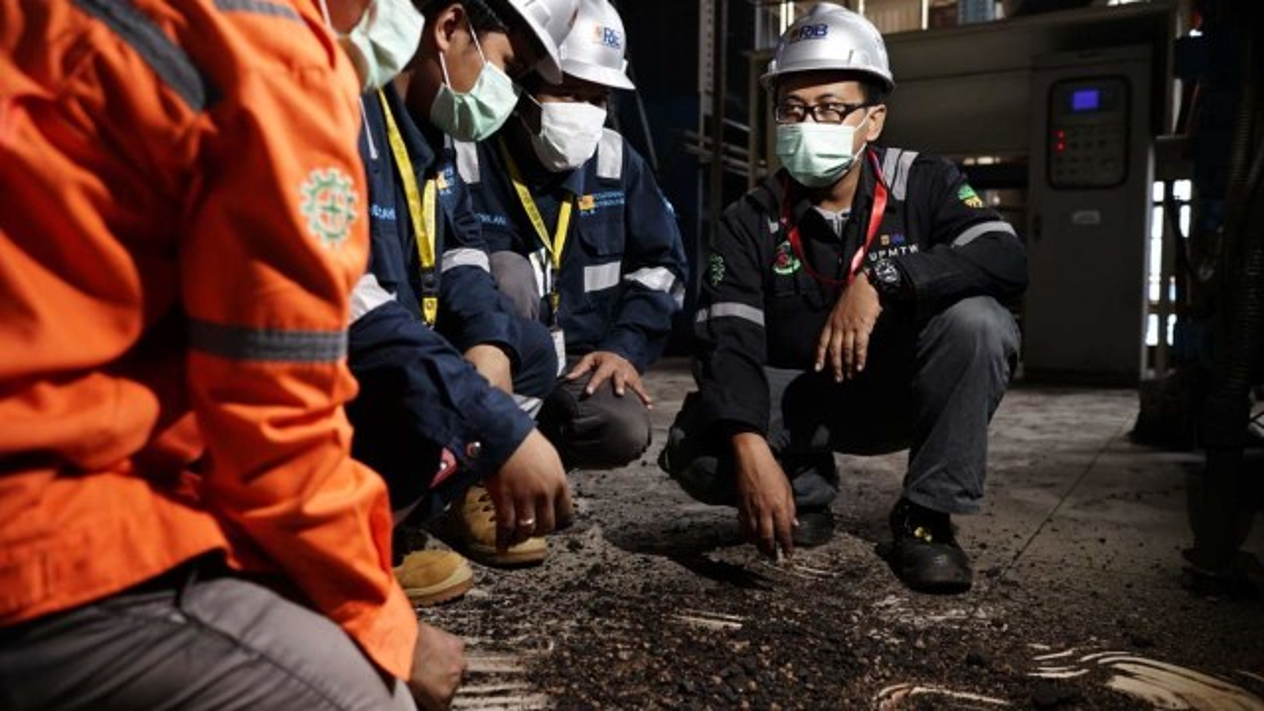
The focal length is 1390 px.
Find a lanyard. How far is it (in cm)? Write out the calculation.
Location: (417, 216)
Edge pixels: (380, 89), (433, 324)
Apparent span = sqrt((433 - 380)**2 + (324 - 89)**2) = 241 px
Real span ~ 30.2 cm
Distance = focal length * real span / apparent span = 1390 * 30.2 / 241 = 174.2 cm
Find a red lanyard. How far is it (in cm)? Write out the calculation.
Location: (868, 237)
Edge pixels: (804, 265), (885, 192)
Apparent span = sqrt((885 - 804)**2 + (265 - 192)**2) = 109 px
Real span ~ 17.1 cm
Distance = focal length * real span / apparent span = 1390 * 17.1 / 109 = 218.1 cm
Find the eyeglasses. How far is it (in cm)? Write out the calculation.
Location: (816, 111)
Edge pixels: (773, 113), (868, 105)
Apparent span = sqrt((868 - 773)**2 + (113 - 105)**2) = 95 px
Real span ~ 14.9 cm
Distance = focal length * real span / apparent span = 1390 * 14.9 / 95 = 218.0 cm
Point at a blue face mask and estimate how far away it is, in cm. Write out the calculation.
Location: (474, 101)
Edge pixels: (443, 131), (504, 74)
Apparent span = sqrt((504 - 443)**2 + (131 - 74)**2) = 83 px
Real span ~ 10.4 cm
Distance = focal length * real span / apparent span = 1390 * 10.4 / 83 = 174.2 cm
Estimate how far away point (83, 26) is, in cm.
109.6
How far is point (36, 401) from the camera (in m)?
1.11
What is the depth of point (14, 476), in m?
1.10
